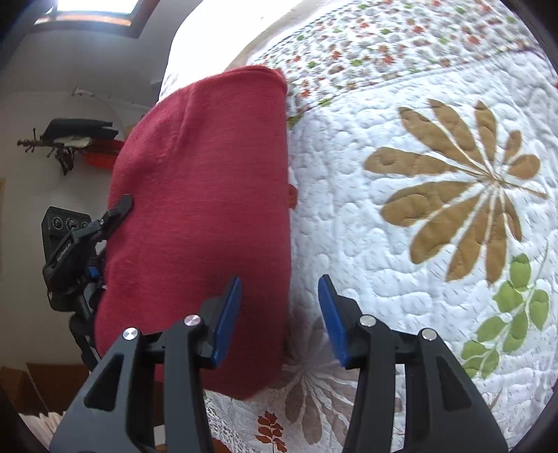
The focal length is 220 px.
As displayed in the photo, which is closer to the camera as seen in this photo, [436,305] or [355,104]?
[436,305]

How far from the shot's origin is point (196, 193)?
0.475 ft

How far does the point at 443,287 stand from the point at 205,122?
0.216 meters

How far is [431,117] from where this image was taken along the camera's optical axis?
114mm

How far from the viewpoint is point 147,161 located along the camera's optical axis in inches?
6.14

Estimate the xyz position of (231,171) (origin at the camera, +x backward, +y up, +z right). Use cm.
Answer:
(-14.6, 4.1, -3.4)

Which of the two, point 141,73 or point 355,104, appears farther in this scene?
point 141,73

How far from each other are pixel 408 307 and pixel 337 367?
76mm

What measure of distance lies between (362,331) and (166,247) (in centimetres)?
13.6

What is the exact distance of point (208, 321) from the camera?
3.14 inches

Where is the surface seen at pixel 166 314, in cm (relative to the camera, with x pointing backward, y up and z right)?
(-13.4, -6.3, -8.4)

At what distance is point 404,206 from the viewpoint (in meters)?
0.129

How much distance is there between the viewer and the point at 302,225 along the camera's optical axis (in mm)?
184

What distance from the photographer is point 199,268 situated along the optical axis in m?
0.136

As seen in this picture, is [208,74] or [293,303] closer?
[293,303]

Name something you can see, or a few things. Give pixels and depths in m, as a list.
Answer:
- floral quilted bed (401, 244): 0.128 m

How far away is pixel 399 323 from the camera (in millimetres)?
121

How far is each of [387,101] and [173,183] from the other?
0.610ft
